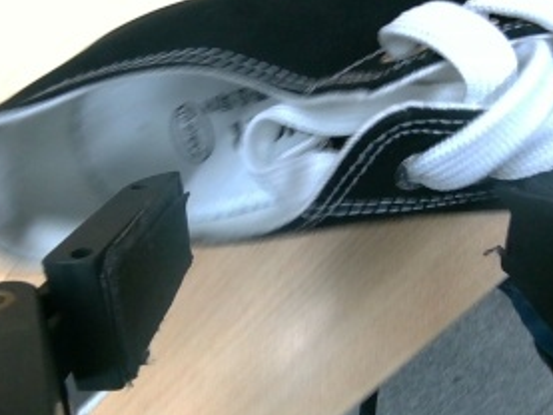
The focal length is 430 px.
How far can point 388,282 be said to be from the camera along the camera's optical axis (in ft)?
0.527

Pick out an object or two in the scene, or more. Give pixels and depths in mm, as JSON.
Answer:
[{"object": "sneaker", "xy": [346, 118], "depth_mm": 112}]

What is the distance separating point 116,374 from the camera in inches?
3.07

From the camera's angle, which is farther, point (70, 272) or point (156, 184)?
point (156, 184)

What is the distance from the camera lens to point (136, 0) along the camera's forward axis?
0.516 ft

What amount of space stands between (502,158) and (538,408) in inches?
29.64

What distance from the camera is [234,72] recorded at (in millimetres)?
120

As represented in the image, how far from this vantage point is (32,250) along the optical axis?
0.127 meters

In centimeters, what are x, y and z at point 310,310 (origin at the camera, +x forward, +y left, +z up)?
(16.9, -1.4, -4.0)

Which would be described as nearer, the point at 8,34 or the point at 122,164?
the point at 122,164

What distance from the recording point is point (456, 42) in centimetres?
9.5

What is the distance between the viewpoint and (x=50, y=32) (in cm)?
16.6

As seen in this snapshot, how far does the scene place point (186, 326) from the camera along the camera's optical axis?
7.09 inches

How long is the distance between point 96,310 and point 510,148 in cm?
9.0

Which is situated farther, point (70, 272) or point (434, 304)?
point (434, 304)

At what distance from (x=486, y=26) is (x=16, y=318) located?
10.8 centimetres

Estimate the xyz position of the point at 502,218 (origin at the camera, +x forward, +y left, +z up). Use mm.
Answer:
(148, -81, -4)
